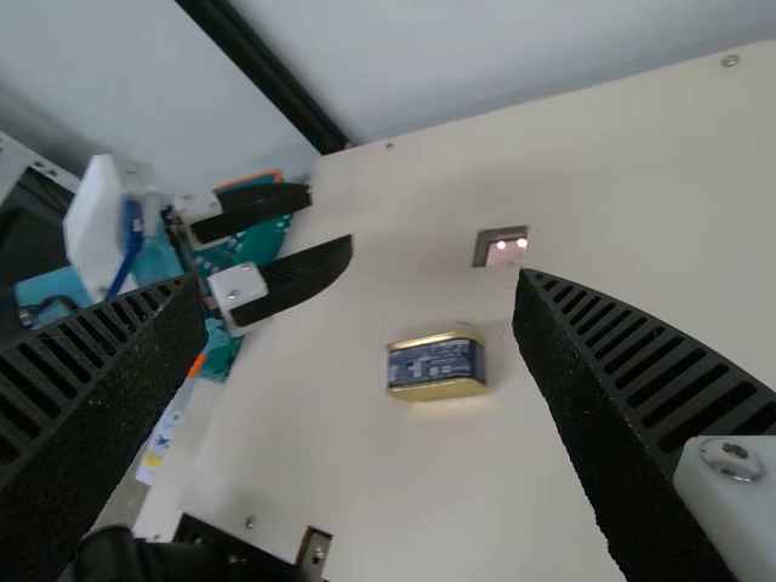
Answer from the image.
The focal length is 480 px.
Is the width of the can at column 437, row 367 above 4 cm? Yes
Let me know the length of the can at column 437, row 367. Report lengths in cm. 9.6 cm
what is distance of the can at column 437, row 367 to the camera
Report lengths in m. 0.451 m
